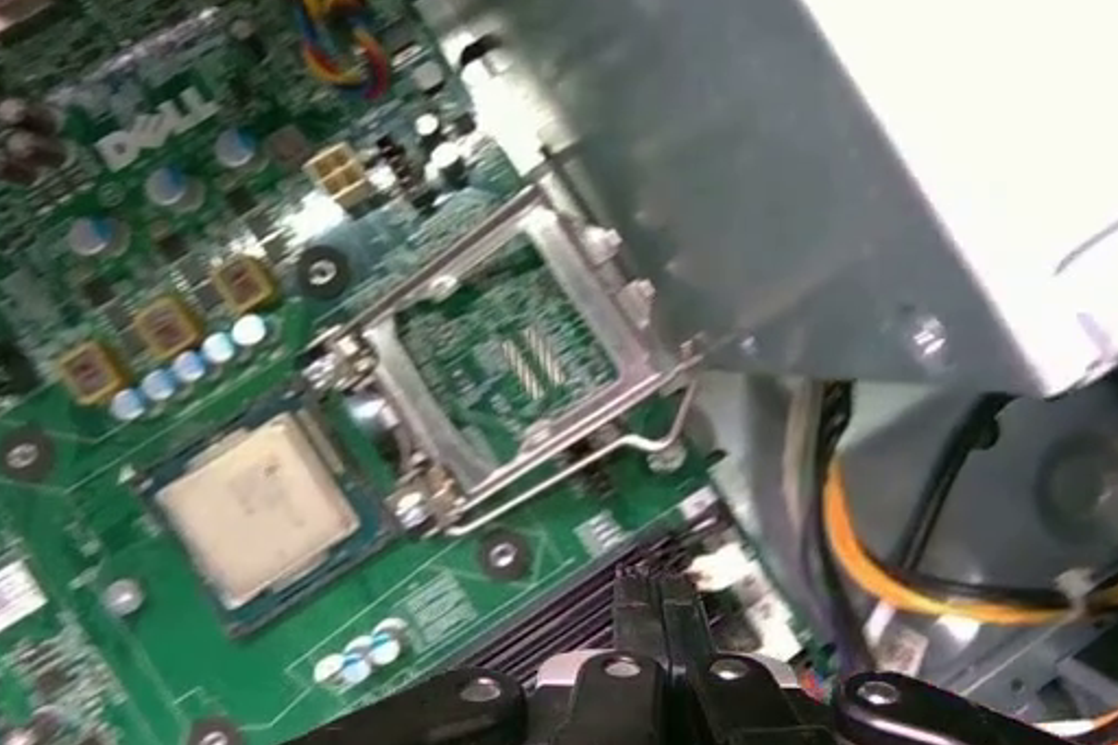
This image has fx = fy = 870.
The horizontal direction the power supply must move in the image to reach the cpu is left.
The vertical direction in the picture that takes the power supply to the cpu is down.
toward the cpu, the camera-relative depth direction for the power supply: farther
